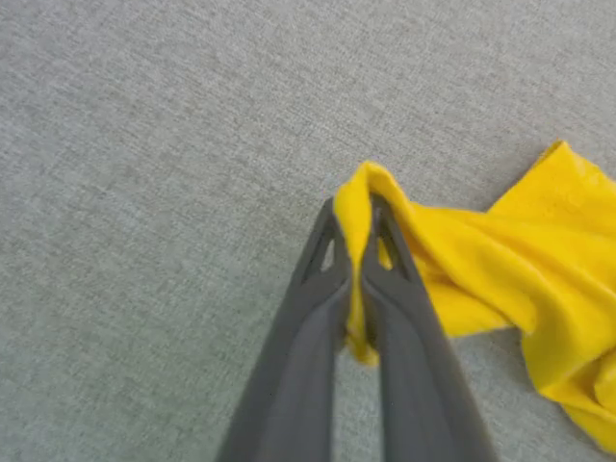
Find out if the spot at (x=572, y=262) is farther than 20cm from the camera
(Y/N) N.
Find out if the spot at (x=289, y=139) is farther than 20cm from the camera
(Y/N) N.
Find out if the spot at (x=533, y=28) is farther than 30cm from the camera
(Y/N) N.
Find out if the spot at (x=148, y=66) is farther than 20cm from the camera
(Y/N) N.
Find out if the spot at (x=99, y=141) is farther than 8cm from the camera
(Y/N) Y.
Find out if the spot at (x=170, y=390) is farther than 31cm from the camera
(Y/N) N.
